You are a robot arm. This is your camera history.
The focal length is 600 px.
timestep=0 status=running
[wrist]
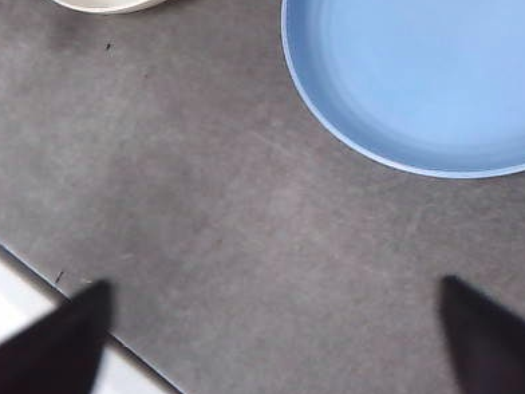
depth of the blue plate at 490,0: 316 mm
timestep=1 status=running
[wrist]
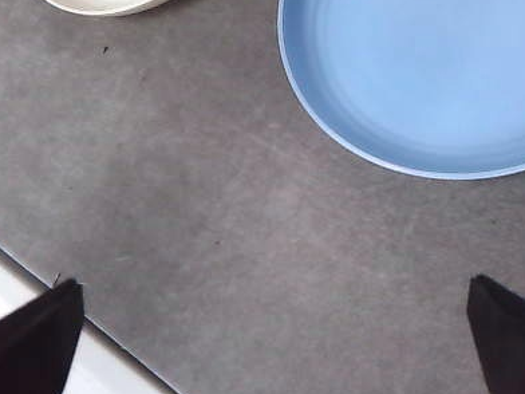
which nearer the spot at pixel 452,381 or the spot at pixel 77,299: the spot at pixel 77,299
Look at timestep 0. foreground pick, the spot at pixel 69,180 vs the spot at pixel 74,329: the spot at pixel 74,329
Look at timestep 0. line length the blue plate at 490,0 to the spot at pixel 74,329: 291 mm
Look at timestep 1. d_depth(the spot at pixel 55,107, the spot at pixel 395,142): 107 mm
